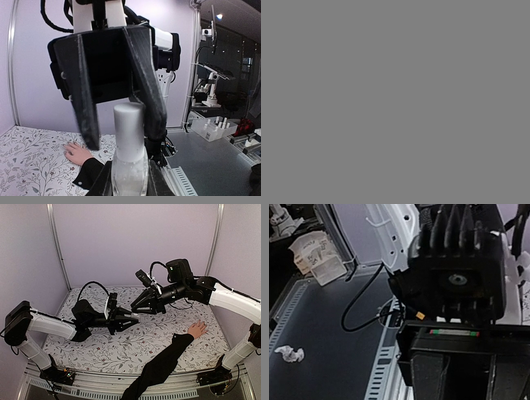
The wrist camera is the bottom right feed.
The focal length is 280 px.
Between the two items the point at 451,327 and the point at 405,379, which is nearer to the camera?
the point at 451,327

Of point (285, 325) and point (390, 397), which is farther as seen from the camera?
point (285, 325)

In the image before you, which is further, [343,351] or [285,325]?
[285,325]

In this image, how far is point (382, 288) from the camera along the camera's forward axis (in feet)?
2.366

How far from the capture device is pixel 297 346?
0.676 m

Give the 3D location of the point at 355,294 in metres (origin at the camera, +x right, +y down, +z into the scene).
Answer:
(-0.120, -0.021, 0.745)

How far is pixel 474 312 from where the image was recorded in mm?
117

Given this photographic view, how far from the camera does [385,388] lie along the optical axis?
502 millimetres

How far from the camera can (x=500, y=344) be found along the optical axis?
142 mm

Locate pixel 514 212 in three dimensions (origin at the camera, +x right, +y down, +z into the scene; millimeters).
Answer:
(278, -223, 614)

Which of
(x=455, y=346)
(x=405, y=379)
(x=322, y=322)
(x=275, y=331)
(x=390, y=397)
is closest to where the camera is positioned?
(x=455, y=346)

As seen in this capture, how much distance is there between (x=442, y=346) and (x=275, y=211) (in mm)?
1308

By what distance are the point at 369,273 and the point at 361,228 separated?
130 millimetres

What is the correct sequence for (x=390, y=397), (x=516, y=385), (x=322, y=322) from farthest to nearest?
1. (x=322, y=322)
2. (x=390, y=397)
3. (x=516, y=385)

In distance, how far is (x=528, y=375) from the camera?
0.413ft

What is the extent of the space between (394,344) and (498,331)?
43.1cm

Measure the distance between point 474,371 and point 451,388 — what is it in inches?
0.66

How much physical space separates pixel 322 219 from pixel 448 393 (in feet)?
2.248

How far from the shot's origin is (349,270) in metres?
0.829

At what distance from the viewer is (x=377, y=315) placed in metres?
0.653

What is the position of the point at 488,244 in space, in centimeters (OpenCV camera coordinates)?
(3.0, -2.0, 9.0)

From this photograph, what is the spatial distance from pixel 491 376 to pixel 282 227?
4.375ft

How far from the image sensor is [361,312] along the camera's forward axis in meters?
0.681
